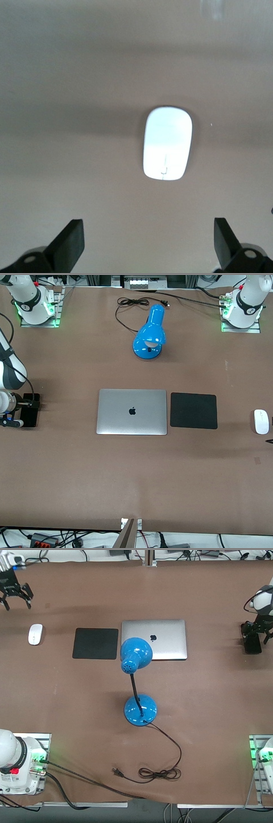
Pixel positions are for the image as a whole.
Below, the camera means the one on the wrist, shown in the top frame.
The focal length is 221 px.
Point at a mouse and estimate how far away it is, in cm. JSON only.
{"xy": [168, 144], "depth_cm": 28.0}
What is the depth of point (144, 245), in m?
0.425
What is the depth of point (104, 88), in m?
0.264
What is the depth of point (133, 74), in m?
0.254
